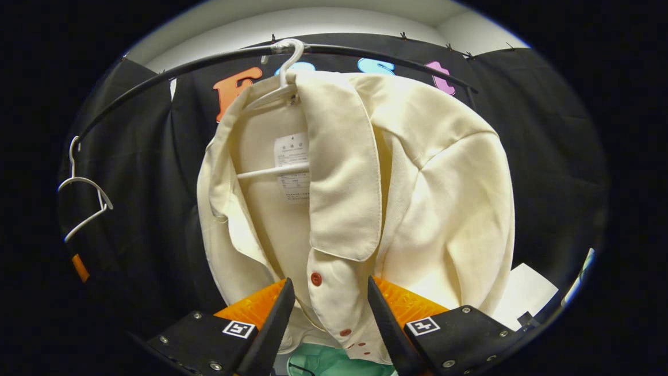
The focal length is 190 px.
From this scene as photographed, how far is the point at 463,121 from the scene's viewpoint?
0.119 m

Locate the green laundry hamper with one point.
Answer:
(338, 374)

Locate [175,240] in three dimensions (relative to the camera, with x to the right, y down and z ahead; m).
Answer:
(-0.903, 0.322, 0.702)

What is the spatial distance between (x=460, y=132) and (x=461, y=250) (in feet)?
0.388

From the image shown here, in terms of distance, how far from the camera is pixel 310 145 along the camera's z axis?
160mm

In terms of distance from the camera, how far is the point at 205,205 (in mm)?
236

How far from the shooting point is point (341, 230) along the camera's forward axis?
152 mm

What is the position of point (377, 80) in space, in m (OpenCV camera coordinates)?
(0.043, -0.118, 0.144)

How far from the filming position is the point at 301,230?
221 millimetres

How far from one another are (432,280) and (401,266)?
0.046m

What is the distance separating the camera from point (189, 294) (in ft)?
2.172

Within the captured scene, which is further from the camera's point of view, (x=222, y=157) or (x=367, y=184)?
(x=222, y=157)

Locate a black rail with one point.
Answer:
[188,68]

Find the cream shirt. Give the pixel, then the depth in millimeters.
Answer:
(360, 204), 141 millimeters

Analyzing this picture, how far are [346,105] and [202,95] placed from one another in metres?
1.094

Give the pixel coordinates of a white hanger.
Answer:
(288, 64)

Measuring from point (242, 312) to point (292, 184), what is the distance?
16.0cm

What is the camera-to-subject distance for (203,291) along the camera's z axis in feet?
2.482

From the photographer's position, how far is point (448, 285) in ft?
0.427

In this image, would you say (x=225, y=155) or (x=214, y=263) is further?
(x=214, y=263)

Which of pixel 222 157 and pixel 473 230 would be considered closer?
pixel 473 230
